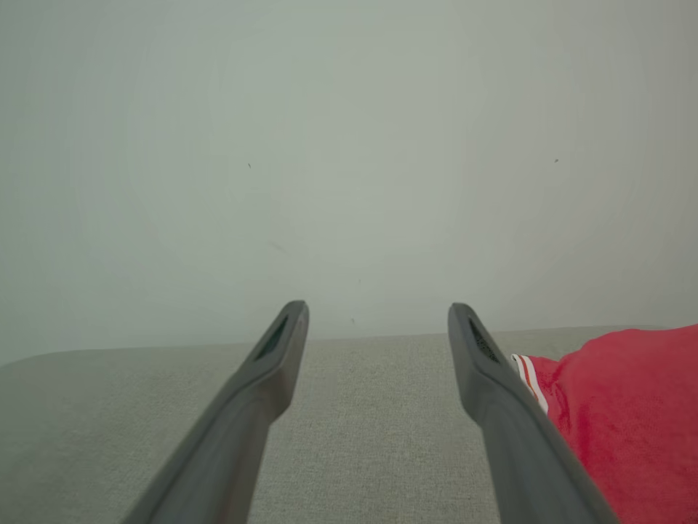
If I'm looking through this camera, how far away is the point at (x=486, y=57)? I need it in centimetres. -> Close to 35.8 centimetres.
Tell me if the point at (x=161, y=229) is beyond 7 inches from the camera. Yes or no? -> Yes
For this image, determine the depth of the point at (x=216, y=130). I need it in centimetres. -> 38.7 centimetres or so.
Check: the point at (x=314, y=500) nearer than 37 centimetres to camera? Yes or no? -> Yes
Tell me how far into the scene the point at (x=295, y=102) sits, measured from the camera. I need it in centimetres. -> 37.8 centimetres, roughly.
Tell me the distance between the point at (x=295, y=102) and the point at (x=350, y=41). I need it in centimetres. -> Somewhere around 8.2 centimetres.
